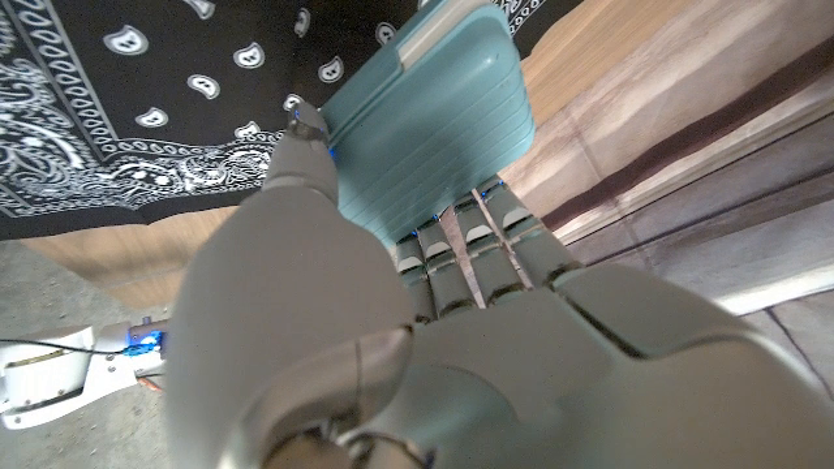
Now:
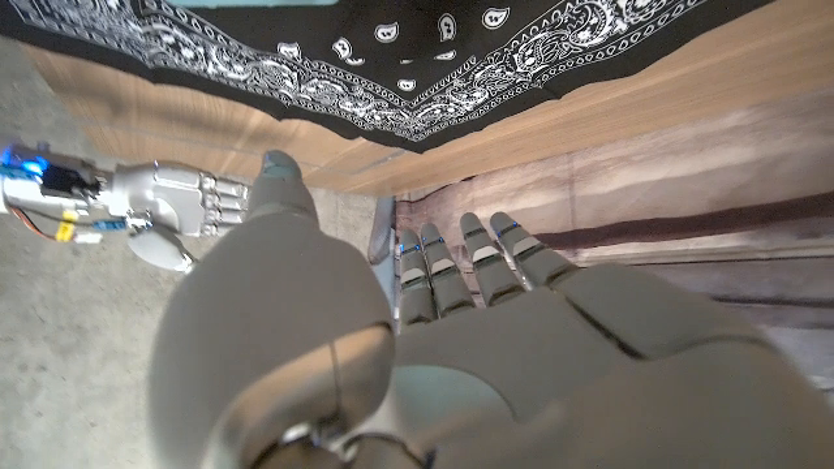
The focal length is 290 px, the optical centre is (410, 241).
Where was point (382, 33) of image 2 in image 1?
[327, 73]
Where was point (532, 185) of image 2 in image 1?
[539, 157]
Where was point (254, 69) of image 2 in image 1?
[228, 167]
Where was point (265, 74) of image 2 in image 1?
[239, 168]
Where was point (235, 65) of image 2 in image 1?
[209, 172]
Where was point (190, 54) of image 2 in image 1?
[165, 179]
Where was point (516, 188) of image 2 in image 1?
[524, 167]
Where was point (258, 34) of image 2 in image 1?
[214, 130]
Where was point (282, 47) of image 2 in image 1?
[240, 132]
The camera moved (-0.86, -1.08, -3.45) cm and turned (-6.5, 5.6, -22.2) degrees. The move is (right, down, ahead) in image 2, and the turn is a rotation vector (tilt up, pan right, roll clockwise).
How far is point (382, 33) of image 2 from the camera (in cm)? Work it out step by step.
In image 1: (327, 73)
Lens distortion: small, but non-square pixels can throw off triangulation
Estimated depth ~ 26.5 cm
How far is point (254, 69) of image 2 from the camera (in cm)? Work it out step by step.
In image 1: (228, 167)
Lens distortion: small, but non-square pixels can throw off triangulation
Estimated depth ~ 32.1 cm
